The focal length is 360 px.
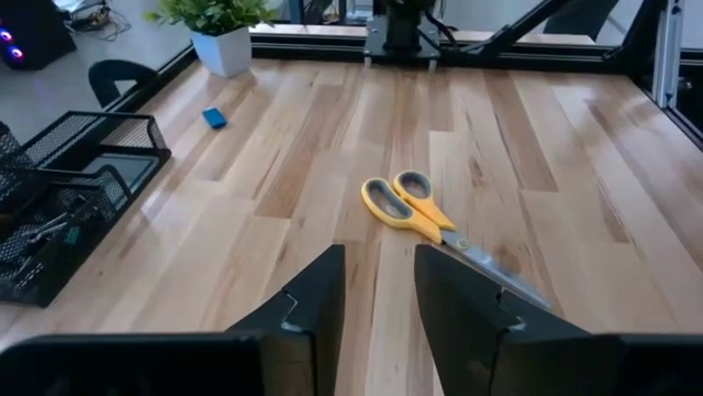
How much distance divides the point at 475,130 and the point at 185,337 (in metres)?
0.465

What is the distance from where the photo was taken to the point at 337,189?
373 mm

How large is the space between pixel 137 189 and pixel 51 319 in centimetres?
14.1

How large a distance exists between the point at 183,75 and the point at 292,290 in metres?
0.622

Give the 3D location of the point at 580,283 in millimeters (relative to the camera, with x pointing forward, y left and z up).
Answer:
(286, -184, -67)

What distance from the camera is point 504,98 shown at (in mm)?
515

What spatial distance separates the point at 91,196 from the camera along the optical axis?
12.49 inches

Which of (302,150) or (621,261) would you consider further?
(302,150)

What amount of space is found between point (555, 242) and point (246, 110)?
1.347 ft

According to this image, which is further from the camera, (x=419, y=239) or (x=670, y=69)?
(x=670, y=69)

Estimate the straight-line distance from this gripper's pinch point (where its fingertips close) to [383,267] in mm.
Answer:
194

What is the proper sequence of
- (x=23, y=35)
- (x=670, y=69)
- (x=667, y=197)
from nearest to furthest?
(x=667, y=197), (x=670, y=69), (x=23, y=35)

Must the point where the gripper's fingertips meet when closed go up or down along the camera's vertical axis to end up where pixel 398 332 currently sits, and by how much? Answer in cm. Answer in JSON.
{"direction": "down", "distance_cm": 7.6}

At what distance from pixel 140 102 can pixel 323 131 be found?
0.276 meters

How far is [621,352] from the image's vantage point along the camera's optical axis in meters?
0.037

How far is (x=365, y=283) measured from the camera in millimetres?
289

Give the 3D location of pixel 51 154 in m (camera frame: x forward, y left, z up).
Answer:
(0.388, 0.334, 0.051)

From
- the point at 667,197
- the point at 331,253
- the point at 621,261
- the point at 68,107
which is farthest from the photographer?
the point at 68,107

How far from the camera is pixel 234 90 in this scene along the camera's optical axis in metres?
0.544

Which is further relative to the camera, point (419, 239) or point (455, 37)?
point (455, 37)

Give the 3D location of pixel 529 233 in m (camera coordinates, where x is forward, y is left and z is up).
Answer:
(0.326, -0.162, -0.030)

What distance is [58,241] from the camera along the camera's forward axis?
11.29 inches

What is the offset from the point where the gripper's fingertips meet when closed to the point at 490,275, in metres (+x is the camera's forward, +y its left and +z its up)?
(0.184, -0.103, -0.042)

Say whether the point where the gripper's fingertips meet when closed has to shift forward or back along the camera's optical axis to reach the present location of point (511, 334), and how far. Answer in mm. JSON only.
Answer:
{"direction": "back", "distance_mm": 52}

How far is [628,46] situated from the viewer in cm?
53.8

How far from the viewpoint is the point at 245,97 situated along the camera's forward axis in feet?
1.732

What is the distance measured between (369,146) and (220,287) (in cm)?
23.4
